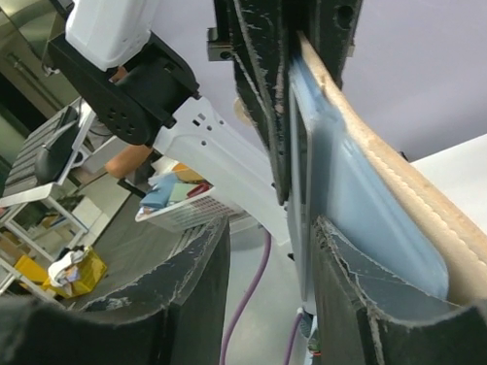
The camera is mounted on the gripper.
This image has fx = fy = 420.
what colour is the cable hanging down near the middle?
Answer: purple
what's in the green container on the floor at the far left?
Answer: that container is yellow, not green, and it has something whitish in it
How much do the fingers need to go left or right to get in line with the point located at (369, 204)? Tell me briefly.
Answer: That's 27 mm right.
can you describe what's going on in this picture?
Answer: a white and black robot arm has its dark gripper up against a light blue object with a tan edge, seen close up. dark gripper fingers stick up from the bottom of the view. behind it there's a cluttered room with a white basket of cloth-like items, a yellow container and a grey floor.
